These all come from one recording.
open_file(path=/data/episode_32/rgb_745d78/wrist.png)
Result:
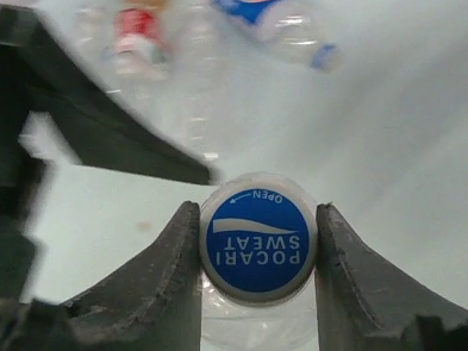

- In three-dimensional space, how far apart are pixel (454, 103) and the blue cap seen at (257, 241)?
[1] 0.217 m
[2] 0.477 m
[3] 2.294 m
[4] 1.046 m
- 2
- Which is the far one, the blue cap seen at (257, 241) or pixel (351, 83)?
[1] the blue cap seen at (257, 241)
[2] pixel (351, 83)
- 2
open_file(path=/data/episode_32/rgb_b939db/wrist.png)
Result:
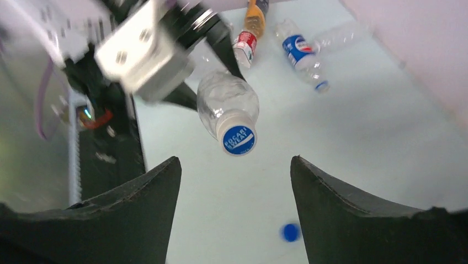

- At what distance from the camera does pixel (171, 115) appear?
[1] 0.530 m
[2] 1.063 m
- 1
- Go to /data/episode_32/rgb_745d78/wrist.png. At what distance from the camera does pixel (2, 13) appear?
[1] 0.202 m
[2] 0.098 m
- 1
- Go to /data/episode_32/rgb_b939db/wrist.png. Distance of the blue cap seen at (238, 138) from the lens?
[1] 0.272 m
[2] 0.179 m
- 2
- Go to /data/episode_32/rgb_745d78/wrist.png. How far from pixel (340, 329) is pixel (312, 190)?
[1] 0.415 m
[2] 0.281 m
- 1
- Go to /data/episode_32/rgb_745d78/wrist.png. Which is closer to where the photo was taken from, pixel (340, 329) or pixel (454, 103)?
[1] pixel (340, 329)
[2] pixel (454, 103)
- 1
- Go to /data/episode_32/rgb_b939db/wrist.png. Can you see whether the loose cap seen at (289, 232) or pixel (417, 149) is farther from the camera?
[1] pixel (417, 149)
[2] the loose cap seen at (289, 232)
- 1
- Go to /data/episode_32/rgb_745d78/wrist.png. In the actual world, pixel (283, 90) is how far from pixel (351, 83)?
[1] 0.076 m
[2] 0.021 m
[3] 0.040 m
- 1
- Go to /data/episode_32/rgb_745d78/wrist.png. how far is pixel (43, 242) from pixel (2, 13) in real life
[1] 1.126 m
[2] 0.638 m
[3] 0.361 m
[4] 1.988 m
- 3
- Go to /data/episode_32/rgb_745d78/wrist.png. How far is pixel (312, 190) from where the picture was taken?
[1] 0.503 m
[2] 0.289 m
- 1
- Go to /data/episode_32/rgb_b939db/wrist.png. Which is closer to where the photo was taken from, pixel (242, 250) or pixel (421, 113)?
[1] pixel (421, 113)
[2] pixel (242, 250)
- 2
